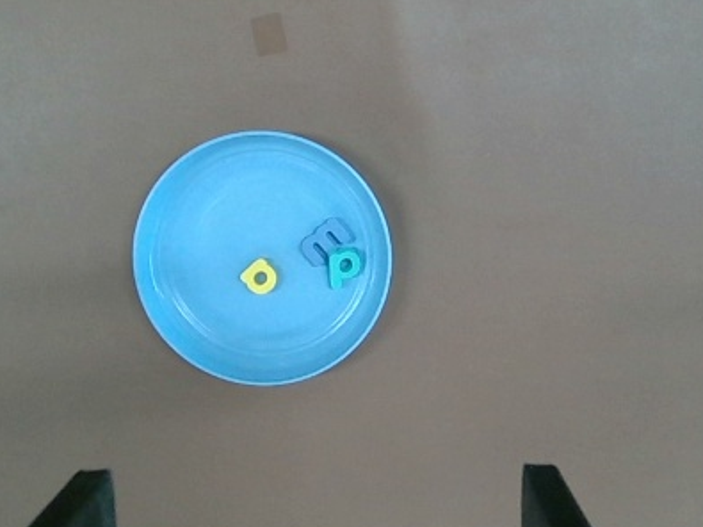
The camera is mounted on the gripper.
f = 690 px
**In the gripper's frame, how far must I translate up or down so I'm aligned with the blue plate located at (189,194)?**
4.9 cm up.

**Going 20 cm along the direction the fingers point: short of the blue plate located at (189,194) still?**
Yes.

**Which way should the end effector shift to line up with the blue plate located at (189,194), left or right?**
Left.

